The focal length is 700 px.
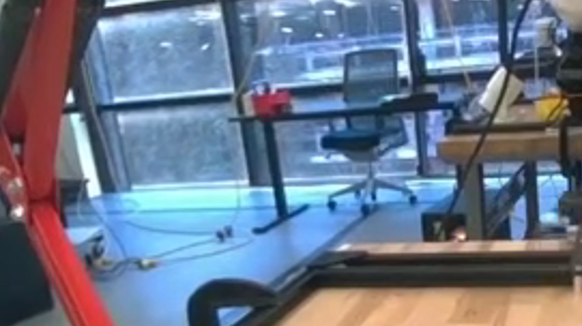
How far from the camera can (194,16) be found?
5.16 m

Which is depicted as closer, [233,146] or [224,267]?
[224,267]

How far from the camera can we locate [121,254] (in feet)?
14.29

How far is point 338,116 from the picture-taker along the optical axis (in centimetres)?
459.3

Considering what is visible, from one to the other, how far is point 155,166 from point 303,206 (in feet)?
3.98

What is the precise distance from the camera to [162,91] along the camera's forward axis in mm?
5335

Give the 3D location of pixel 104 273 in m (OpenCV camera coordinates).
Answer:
(-1.016, 0.631, 4.131)

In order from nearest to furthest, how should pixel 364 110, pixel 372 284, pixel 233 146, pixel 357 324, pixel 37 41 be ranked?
1. pixel 37 41
2. pixel 357 324
3. pixel 372 284
4. pixel 364 110
5. pixel 233 146

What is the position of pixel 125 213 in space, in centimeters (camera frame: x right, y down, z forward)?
(-112.7, 37.4, 523.4)

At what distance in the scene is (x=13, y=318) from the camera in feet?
12.34

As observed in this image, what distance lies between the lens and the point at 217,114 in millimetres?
5172

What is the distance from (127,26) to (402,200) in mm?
2354

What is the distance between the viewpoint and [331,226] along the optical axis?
14.461 ft

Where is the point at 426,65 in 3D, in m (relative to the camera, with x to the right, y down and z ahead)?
(0.885, -0.634, 4.567)

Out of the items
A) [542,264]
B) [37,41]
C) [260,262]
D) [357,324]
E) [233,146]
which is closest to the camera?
[37,41]

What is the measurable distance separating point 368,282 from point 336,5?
13.532 ft

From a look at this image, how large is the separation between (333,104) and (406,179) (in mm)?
754

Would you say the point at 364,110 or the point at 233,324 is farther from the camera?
the point at 364,110

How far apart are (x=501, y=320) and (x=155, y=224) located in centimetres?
447.3

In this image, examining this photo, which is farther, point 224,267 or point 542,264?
point 224,267

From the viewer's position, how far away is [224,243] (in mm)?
4364

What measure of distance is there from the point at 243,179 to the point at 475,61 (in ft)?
6.03

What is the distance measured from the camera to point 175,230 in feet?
15.41
